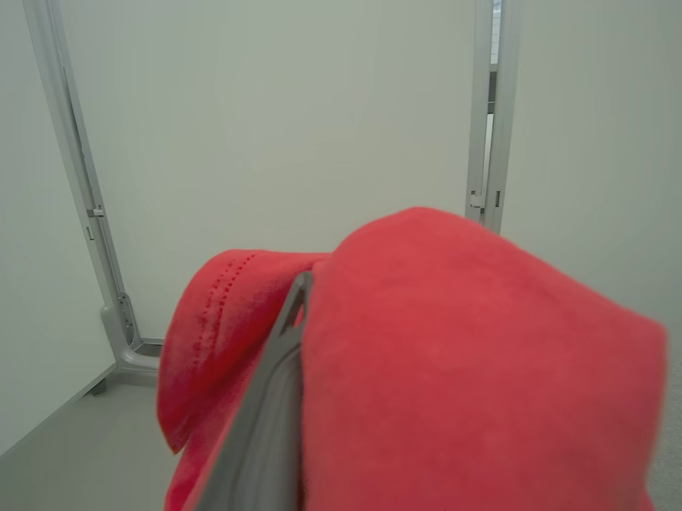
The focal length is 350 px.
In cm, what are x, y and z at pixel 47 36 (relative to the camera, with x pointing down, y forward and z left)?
(-51.2, 71.9, 67.8)

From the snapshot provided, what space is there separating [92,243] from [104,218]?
10.9 cm

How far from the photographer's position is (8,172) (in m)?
0.633

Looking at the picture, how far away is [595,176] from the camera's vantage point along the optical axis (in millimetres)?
746

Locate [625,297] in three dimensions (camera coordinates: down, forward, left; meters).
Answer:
(0.091, 0.806, -0.622)

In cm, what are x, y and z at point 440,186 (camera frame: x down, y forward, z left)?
(-15.4, 80.1, -22.0)

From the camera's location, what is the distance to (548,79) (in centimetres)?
70.7

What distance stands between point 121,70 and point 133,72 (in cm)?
3.7

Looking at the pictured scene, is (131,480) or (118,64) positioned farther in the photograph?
(118,64)

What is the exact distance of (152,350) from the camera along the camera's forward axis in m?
1.050

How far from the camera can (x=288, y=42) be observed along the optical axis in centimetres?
74.9

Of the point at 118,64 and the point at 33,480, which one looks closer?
the point at 33,480

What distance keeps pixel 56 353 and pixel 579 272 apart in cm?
119.6

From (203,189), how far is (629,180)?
0.946 m

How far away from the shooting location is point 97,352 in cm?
85.4

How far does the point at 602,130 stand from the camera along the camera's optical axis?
2.361ft

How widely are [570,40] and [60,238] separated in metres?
1.155

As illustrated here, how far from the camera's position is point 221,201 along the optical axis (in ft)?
2.875

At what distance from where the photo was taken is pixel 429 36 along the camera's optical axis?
0.716m

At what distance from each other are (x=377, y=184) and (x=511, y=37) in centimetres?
37.9
